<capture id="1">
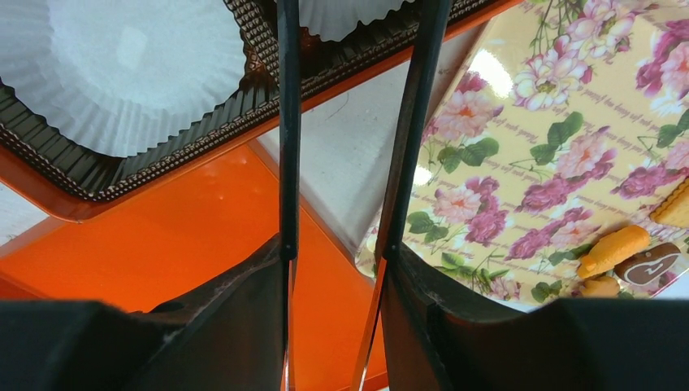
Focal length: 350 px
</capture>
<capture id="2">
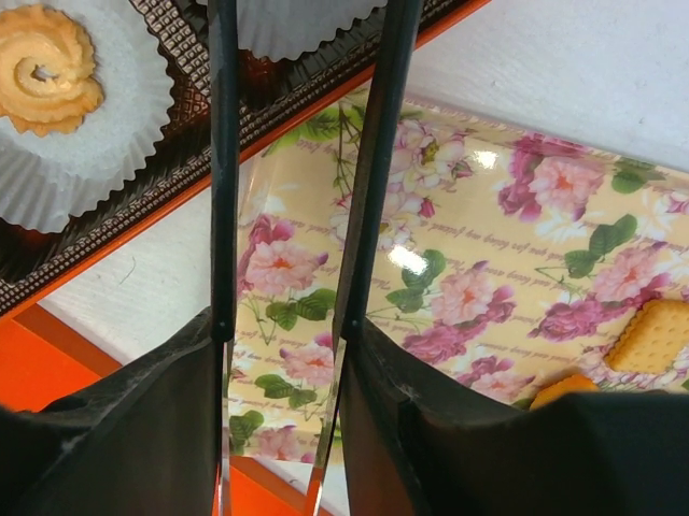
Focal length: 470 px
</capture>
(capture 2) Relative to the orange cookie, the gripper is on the right.
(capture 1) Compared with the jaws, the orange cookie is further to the right in the image.
